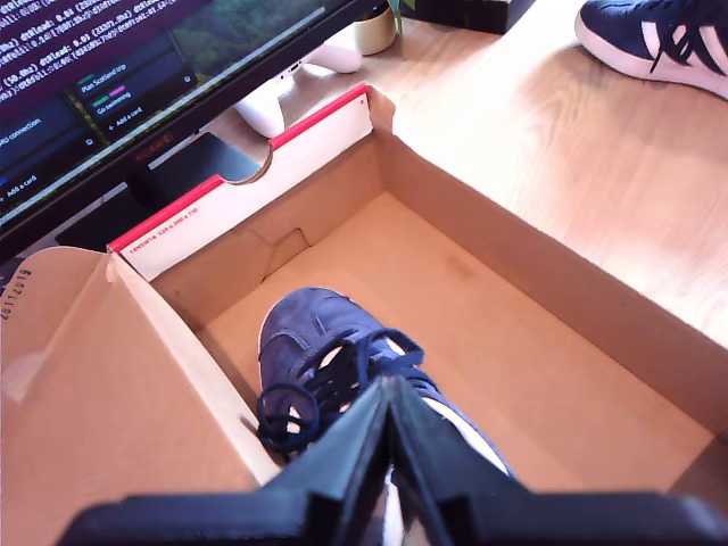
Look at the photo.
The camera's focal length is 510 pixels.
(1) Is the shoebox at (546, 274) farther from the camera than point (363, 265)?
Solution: No
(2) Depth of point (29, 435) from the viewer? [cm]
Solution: 31.5 cm
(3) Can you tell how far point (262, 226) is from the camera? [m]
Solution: 0.384 m
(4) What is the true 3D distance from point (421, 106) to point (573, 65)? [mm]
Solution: 162 mm
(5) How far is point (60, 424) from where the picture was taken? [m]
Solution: 0.299 m
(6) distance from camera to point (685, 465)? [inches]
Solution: 11.8 in
